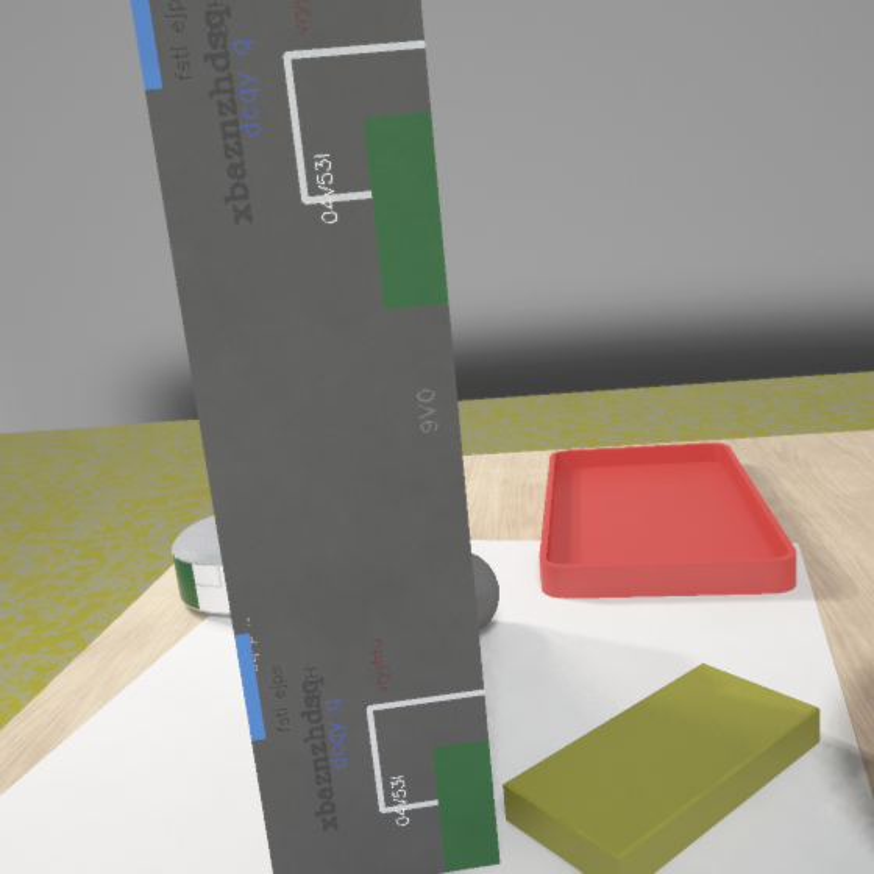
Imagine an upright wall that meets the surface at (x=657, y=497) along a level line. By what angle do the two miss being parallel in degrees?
90
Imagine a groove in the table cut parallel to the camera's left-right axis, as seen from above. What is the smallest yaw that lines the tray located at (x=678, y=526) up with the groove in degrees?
81
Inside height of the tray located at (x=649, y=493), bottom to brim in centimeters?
1.3
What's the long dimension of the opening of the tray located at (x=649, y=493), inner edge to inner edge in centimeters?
21.2
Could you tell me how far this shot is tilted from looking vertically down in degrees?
76
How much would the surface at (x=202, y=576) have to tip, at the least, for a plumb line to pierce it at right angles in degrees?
90
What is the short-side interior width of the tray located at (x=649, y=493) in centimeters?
11.6
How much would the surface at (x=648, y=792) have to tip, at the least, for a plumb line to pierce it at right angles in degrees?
0
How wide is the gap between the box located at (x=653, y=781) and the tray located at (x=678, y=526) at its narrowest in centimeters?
9.1
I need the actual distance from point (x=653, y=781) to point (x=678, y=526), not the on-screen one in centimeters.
25.3
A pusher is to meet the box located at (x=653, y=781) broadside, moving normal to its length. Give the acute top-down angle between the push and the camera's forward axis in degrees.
38
